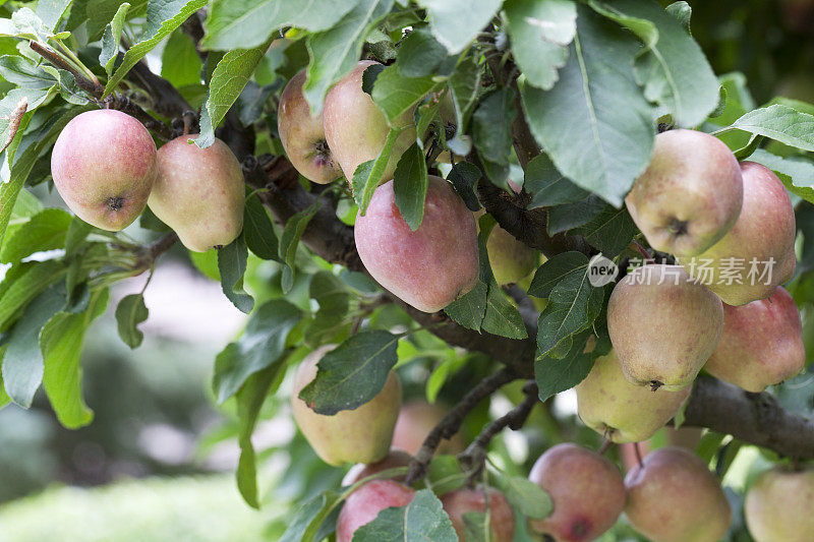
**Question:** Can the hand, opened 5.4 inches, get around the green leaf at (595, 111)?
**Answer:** Yep

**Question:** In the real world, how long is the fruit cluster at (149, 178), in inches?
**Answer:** 4.2 inches

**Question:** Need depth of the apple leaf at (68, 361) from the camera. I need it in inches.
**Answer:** 33.9 inches

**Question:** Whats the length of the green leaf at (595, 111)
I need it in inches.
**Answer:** 3.3 inches

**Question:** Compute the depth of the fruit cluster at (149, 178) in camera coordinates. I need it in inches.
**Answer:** 25.9 inches

